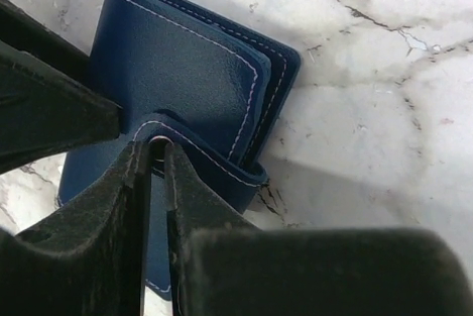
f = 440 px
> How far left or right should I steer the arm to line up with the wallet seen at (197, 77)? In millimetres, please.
right by 13
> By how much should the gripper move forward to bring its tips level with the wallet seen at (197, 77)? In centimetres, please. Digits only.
1.5
